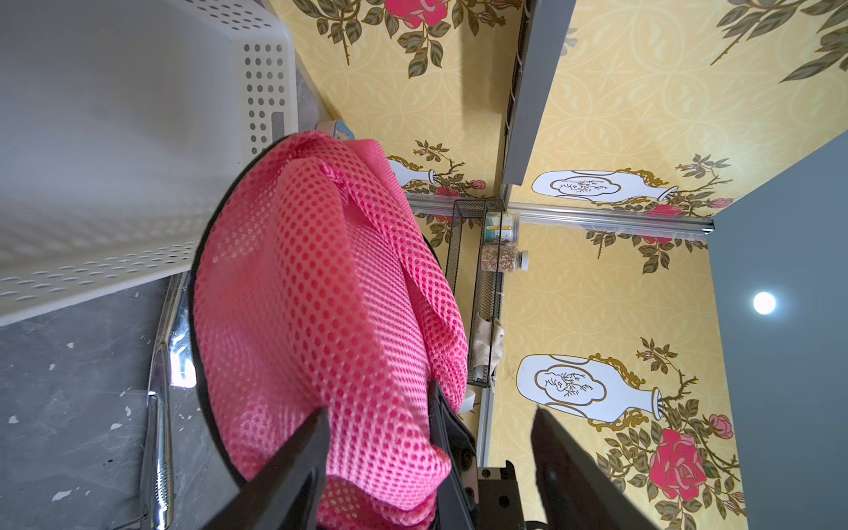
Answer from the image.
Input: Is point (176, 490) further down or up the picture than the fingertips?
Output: In the picture, point (176, 490) appears further down.
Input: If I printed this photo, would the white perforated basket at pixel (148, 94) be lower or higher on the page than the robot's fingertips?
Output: The white perforated basket at pixel (148, 94) is higher in the photo.
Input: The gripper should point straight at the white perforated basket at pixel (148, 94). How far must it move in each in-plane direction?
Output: Aligning the claw with the white perforated basket in the gripper's own frame takes 28.1 centimetres to the left and 9.0 centimetres up.
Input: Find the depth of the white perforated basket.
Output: In this image, the depth of the white perforated basket is roughly 29.9 centimetres.
